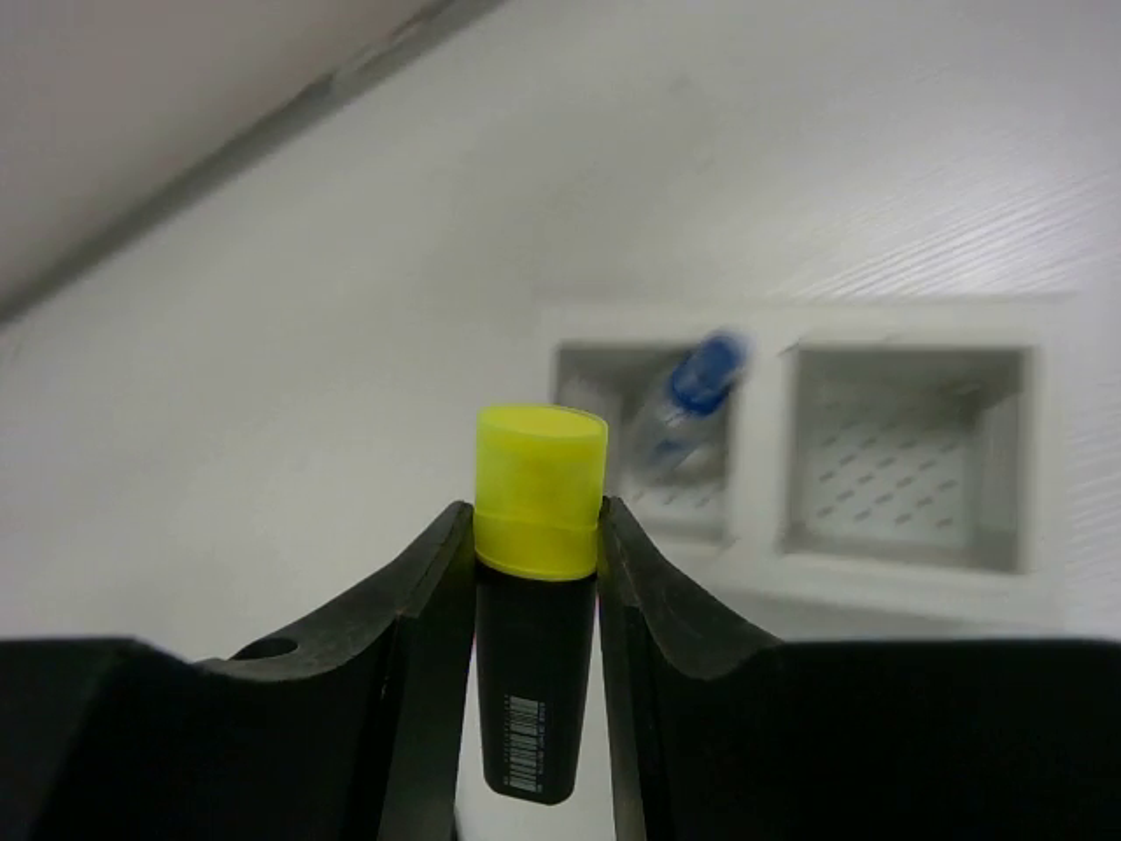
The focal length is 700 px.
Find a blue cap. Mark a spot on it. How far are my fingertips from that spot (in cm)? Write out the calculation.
Where the fingertips would meet: pixel (539, 515), depth ~ 14.9 cm
Blue cap: pixel (703, 381), depth ~ 24.9 cm
Ahead = object depth - fingertip depth = 24.9 - 14.9 = 10.0 cm
Right of the fingertips ~ 5.5 cm
Down from the fingertips ~ -3.5 cm
Distance = sqrt(ahead**2 + right**2 + down**2) = sqrt(10.0**2 + 5.5**2 + (-3.5)**2) = 11.9 cm
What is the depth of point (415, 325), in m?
0.461
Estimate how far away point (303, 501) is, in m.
0.489
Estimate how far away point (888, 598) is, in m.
0.223
